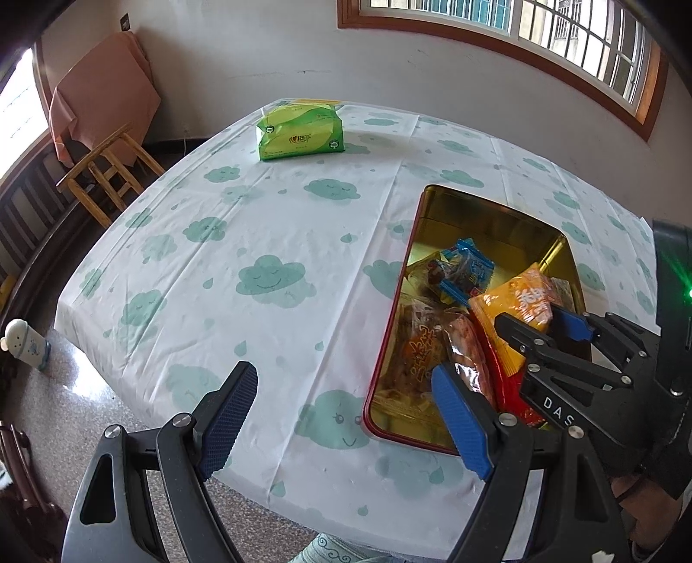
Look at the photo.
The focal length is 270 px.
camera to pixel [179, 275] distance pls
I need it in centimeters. 24.8 cm
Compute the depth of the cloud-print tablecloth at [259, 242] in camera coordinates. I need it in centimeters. 27.0 cm
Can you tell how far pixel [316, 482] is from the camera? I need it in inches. 5.9 in
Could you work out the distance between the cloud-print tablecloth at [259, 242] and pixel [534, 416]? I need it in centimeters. 29.9 cm
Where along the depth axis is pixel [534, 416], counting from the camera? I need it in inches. 5.6 in
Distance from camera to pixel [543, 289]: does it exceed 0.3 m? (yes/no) no
